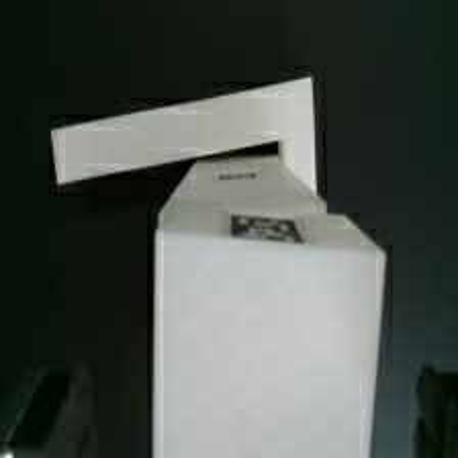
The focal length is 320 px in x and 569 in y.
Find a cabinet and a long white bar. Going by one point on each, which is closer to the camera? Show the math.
Cabinet: at (270, 328), depth ≈ 8.5 cm
Long white bar: at (185, 133), depth ≈ 21.2 cm
Comparison: 8.5 < 21.2
Closer: cabinet
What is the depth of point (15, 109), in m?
0.238
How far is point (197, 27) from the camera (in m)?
0.233
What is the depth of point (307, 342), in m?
0.085
